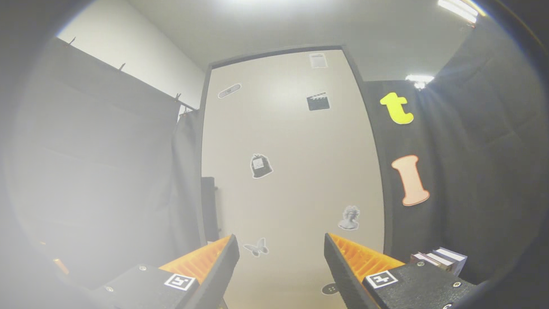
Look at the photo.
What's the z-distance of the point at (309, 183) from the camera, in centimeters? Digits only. 32.1
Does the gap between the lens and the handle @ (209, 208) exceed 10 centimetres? yes
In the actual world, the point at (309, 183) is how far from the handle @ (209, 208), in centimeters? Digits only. 20.3
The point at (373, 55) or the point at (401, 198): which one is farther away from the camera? point at (373, 55)
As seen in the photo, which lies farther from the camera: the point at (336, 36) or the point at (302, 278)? point at (336, 36)
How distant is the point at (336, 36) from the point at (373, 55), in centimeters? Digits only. 63.2
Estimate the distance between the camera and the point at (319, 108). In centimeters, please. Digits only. 35.0
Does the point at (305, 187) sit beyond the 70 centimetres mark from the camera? no
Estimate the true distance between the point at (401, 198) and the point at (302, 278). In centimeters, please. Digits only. 87.6
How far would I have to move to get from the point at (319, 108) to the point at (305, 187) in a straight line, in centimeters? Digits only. 18.2
